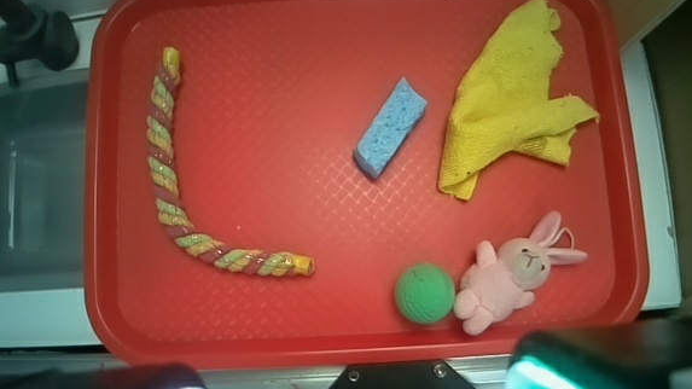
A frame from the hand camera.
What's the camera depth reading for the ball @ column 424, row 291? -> 25.5 centimeters.
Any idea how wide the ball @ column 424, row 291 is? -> 3.8 centimeters.
